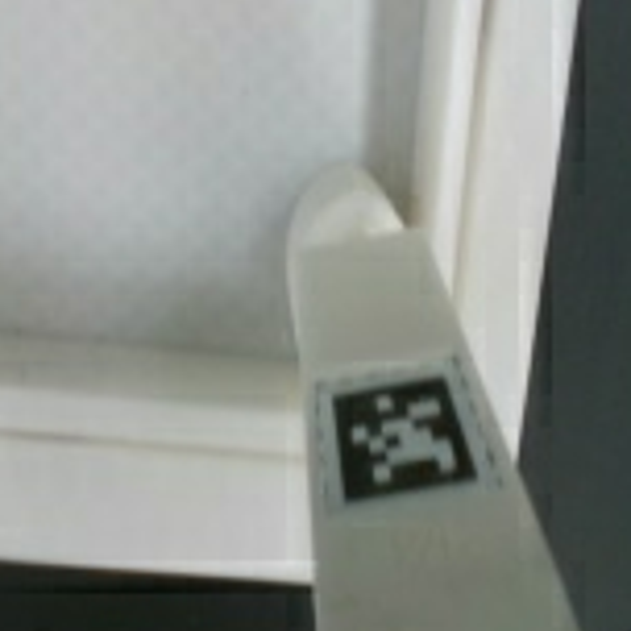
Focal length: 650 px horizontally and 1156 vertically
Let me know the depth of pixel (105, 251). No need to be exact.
about 19 cm
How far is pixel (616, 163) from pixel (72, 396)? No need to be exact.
about 17 cm
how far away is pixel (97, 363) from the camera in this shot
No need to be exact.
about 19 cm
